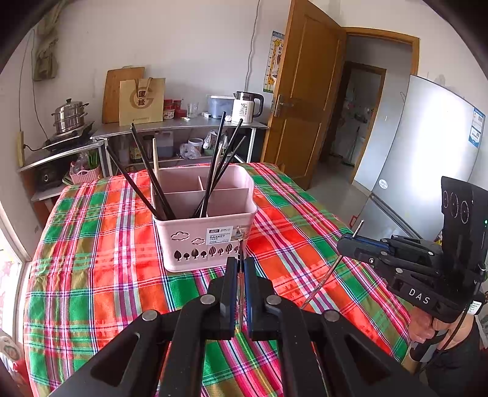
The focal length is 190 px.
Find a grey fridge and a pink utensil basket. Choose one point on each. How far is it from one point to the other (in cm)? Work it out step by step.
Grey fridge: pixel (400, 203), depth ≈ 72.3 cm
Pink utensil basket: pixel (197, 243), depth ≈ 26.9 cm
Gap across the image ≈ 90.6 cm
Depth gap = 72.3 - 26.9 = 45.4 cm
Straight-line distance = √(gap across the image² + depth gap²) = √(90.6² + 45.4²) = 101.3 cm
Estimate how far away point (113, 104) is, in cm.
97.3
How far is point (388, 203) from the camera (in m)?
0.794
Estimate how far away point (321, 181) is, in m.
2.430
